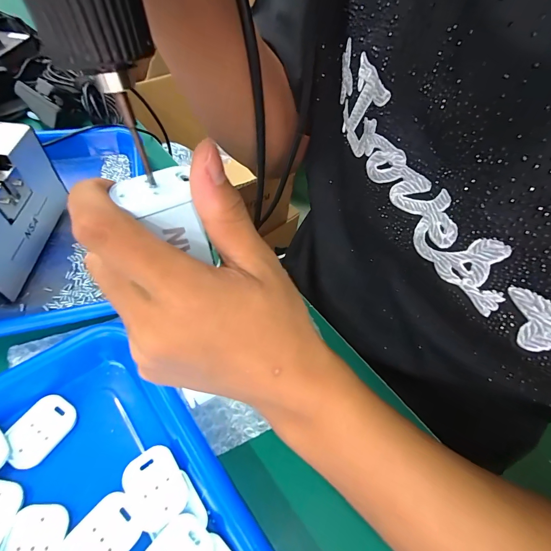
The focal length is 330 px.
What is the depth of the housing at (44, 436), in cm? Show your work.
Endpoints: (68, 401), (7, 462)
True span: about 5.4 cm
Span in the image = sqrt((68 - 7)^2 + (462 - 401)^2) = 86 px
Distance from the camera = focal length * true span / span in the image = 330 * 5.4 / 86 = 20.7 cm
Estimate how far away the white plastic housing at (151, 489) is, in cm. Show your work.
Endpoints: (139, 455), (171, 520)
True span: about 4.2 cm
Span in the image = sqrt((171 - 139)^2 + (520 - 455)^2) = 72 px
Distance from the camera = focal length * true span / span in the image = 330 * 4.2 / 72 = 19.2 cm
